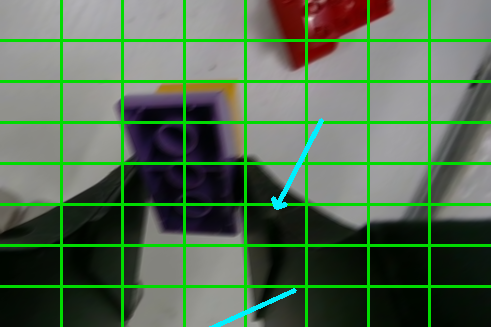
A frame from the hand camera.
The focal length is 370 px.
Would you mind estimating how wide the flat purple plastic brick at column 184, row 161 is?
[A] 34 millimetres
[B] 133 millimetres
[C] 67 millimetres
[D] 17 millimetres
[A] 34 millimetres
